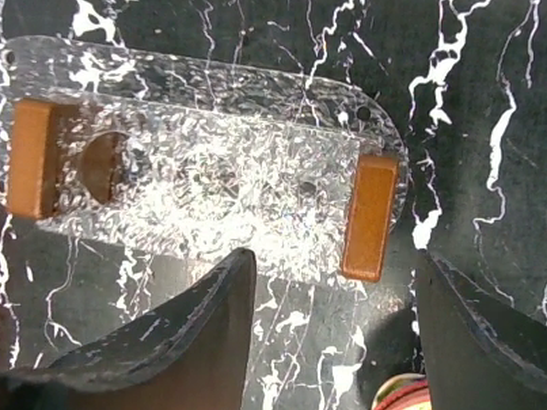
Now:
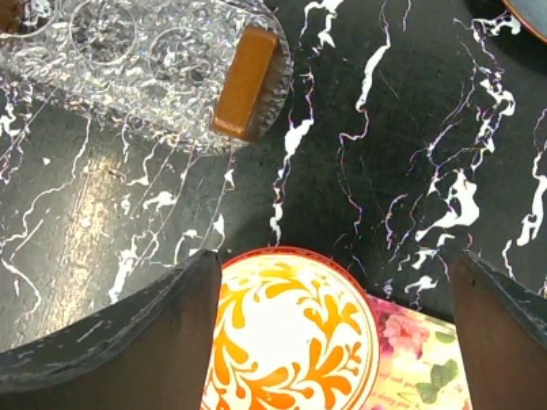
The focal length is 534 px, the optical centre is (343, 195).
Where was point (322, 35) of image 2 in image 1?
[434, 113]
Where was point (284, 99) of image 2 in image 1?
[405, 193]
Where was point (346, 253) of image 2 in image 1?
hidden
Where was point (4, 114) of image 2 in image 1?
[125, 259]
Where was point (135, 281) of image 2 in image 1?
[282, 405]
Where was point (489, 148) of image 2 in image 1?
out of view
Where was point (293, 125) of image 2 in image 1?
[420, 219]
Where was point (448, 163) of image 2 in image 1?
out of view
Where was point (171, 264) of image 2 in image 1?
[316, 383]
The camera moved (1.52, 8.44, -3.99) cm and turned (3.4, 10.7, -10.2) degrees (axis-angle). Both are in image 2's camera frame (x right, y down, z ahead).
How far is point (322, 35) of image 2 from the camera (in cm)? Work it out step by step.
Same point in image 1: (434, 113)
Lens distortion: small
Without the rotation = (434, 113) rotated by (-3.4, -10.7, 10.2) degrees = (344, 154)
Disparity in y = 154 - 35 = 119 px
Pixels from centre = 154 - 195 = -41 px
Depth = (focal length * move down - pixels from centre * move ahead) / disparity = (534 * 8.44 - (-41) * (-3.99)) / 119 = (4506.96 - 163.59) / 119 = 4343.37 / 119 = 36.5 cm
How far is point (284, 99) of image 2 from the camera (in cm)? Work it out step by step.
Same point in image 1: (405, 193)
Lens distortion: small
Without the rotation = (405, 193) rotated by (-3.4, -10.7, 10.2) degrees = (302, 227)
Disparity in y = 227 - 99 = 128 px
Pixels from centre = 227 - 195 = 32 px
Depth = (focal length * move down - pixels from centre * move ahead) / disparity = (534 * 8.44 - 32 * (-3.99)) / 128 = (4506.96 - (-127.68)) / 128 = 4634.64 / 128 = 36.2 cm
